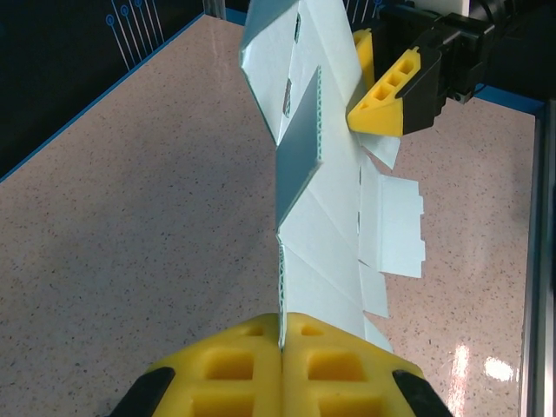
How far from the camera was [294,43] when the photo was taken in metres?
0.157

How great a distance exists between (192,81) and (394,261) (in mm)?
499

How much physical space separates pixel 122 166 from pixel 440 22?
44.3cm

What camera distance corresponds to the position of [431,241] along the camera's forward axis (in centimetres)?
45.3

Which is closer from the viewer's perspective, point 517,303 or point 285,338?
point 285,338

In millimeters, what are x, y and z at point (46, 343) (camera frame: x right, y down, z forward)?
(-251, 147, 363)

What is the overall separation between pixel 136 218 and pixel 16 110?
249 mm

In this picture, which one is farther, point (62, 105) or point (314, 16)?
point (62, 105)

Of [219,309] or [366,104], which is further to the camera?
[219,309]

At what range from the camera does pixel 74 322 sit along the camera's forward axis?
376 millimetres

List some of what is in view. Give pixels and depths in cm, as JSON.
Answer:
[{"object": "card", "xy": [323, 248], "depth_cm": 17.3}]

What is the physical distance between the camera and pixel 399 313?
0.397m

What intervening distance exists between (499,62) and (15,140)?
32.76 inches

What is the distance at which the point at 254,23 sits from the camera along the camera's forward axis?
0.122 meters

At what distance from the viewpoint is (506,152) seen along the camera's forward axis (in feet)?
1.807

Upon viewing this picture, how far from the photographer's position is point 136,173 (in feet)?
1.630

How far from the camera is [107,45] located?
585mm

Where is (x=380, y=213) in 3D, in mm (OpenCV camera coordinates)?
(96, 5, 317)
